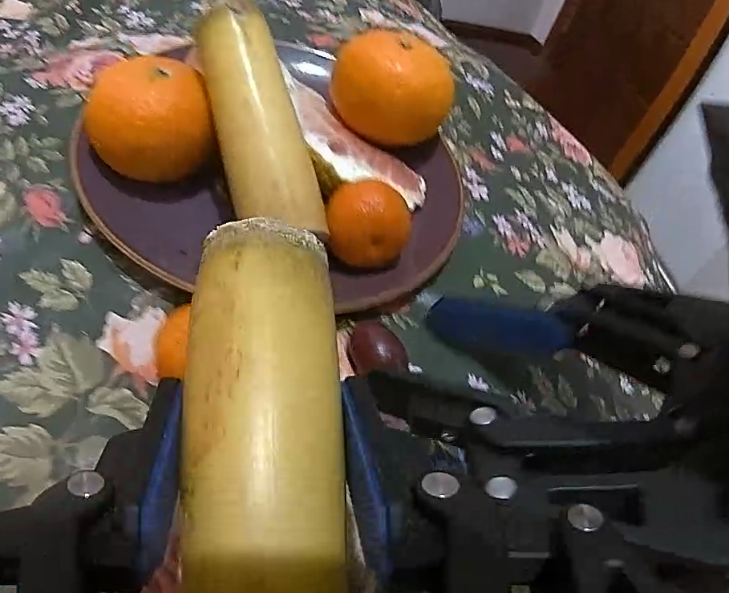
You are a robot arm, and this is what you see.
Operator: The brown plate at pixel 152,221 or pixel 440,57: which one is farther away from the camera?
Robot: Pixel 440,57
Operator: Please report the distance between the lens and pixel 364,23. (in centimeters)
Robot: 39.9 centimeters
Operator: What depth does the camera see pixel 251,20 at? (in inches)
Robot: 7.0 inches
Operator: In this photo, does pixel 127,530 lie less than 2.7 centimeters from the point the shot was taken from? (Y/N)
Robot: N
